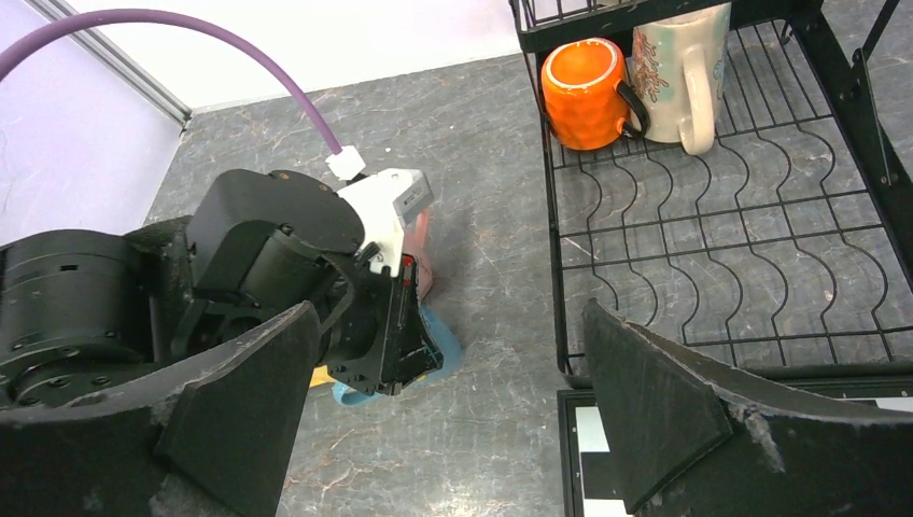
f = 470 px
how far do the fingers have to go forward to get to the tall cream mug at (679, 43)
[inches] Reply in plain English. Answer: Measured along the approach axis, the fingertips are short of the tall cream mug at (679, 43) by 12.2 inches.
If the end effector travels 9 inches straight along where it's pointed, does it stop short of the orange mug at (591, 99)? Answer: yes
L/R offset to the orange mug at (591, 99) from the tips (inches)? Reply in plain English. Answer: The left/right displacement of the orange mug at (591, 99) relative to the tool tip is 5.5 inches to the right.
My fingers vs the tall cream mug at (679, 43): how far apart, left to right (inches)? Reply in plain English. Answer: The lateral offset of the tall cream mug at (679, 43) from the gripper fingertips is 7.6 inches to the right.
